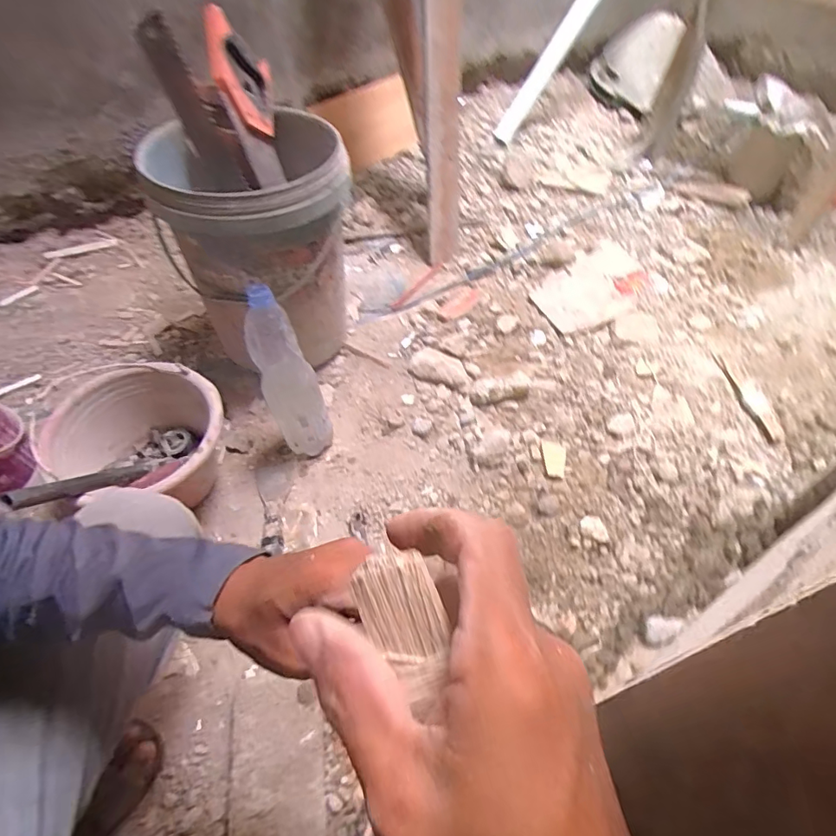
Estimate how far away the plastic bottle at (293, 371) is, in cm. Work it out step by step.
Edges: (254, 283), (314, 457)
True size ≈ 28.4 cm
Size in the image = √((314 - 254)² + (457 - 283)²) = 184 px
Focal length ≈ 510 px
Depth = focal length · true size / size in the image = 510 · 28.4 / 184 = 78.7 cm
